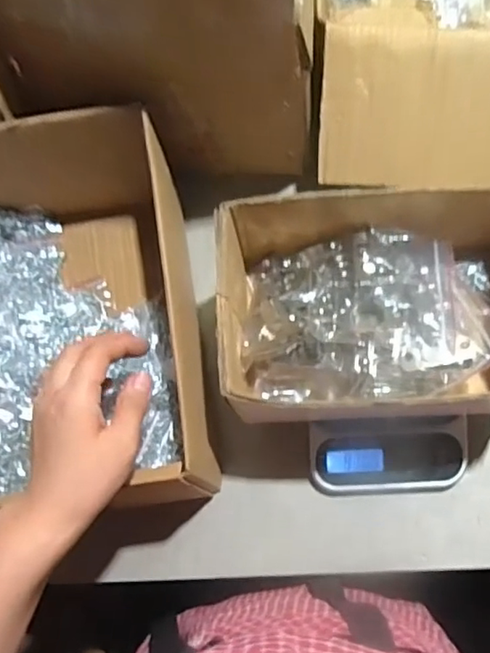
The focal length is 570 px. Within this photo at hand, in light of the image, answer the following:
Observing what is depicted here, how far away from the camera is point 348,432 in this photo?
0.511 meters

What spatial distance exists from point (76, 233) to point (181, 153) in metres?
0.131

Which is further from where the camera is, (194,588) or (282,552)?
(194,588)

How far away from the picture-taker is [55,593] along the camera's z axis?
27.84 inches

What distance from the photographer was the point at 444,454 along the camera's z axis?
0.493 meters

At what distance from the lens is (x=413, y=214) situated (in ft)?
1.620

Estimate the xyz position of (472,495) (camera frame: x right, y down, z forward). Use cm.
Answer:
(21.4, 15.9, 48.7)

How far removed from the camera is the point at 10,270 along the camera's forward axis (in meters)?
0.589

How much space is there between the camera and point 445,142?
0.537 meters

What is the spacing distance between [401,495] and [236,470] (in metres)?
0.160

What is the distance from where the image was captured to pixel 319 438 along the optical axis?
51.4 cm

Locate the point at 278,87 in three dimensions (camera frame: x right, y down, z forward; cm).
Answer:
(3.3, -18.2, 53.5)

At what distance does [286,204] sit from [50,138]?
0.672 feet

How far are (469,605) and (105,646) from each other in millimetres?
603

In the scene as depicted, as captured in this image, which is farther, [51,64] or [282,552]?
[51,64]

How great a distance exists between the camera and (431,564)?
0.467m

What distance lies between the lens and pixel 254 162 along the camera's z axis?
0.616 m

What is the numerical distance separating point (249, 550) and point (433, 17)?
0.573m

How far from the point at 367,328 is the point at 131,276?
25.2cm

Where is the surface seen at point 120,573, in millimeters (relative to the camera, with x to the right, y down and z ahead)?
(-118, 236, 506)
